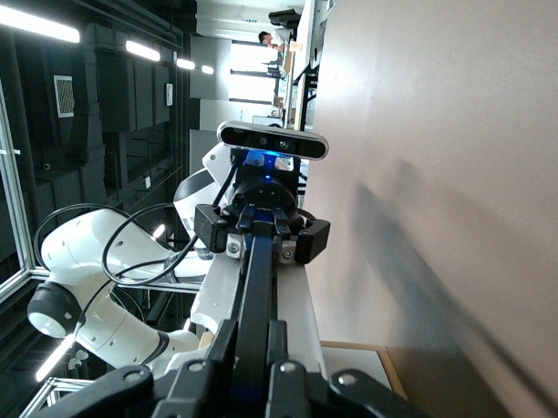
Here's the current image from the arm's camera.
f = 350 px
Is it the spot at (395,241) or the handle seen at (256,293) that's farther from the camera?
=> The spot at (395,241), by depth.
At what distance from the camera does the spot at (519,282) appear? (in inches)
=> It's about 8.0 in away.
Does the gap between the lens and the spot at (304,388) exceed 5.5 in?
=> no
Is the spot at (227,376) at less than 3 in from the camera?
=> no
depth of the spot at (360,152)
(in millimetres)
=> About 589 mm from the camera.
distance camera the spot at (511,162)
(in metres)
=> 0.218 m from the camera.
